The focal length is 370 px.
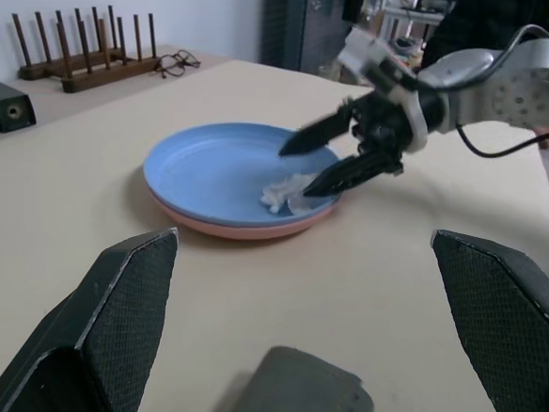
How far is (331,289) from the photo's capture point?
0.895 ft

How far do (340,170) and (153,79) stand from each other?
50.6cm

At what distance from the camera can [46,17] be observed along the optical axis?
0.651 metres

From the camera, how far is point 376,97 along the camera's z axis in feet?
1.058

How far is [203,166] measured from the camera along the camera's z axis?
0.401 m

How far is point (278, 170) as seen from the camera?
1.330 feet

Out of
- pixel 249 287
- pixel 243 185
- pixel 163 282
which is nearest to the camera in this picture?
pixel 163 282

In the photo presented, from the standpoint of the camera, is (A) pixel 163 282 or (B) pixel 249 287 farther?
(B) pixel 249 287

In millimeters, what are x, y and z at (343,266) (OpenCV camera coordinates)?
(55, 48, 294)

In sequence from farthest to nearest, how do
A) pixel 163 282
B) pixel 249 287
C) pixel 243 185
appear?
pixel 243 185
pixel 249 287
pixel 163 282

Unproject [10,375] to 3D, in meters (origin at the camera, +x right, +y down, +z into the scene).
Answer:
(-0.039, 0.025, 0.054)

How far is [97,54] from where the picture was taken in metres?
0.728

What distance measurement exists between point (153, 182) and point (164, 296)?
0.879 feet

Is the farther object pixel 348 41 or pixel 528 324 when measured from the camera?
pixel 348 41

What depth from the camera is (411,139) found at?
0.319 meters

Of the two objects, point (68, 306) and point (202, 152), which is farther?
point (202, 152)

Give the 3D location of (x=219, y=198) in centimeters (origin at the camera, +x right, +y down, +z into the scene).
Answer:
(-5.2, -0.8, 35.7)

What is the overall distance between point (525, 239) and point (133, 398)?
381 mm

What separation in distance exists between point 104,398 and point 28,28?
0.769 m

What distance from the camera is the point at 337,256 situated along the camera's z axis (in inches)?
11.98

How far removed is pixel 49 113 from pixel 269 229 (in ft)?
1.417

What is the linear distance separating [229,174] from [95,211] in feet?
0.441

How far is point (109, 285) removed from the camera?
67 mm
